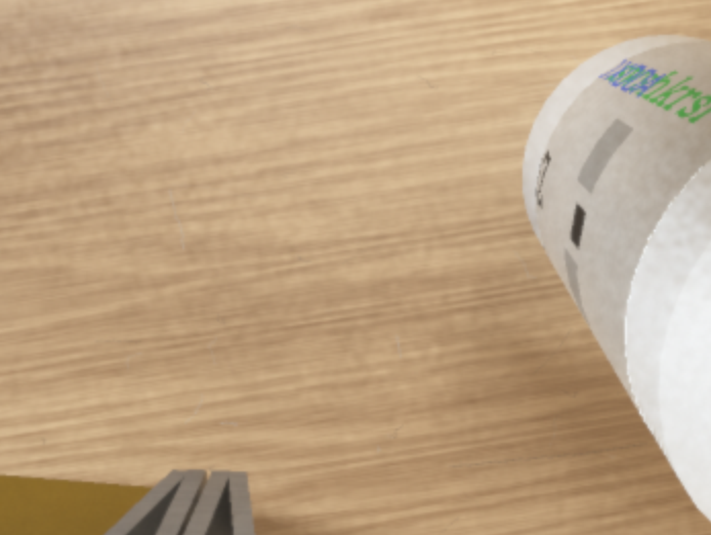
Prompt: At what distance from the camera does pixel (697, 13) appear? (in centimetres)
Response: 14.4

Prompt: distance camera pixel (546, 372)
(in centimetres)
Response: 17.1

Prompt: Pixel (93, 58) is how far from pixel (375, 107)? (in centimetres)
Response: 5.2

Prompt: Say whether pixel (375, 107) is located less than 8 centimetres from the camera that shot this. Write 1 for yes and 0 for no.
Response: 0

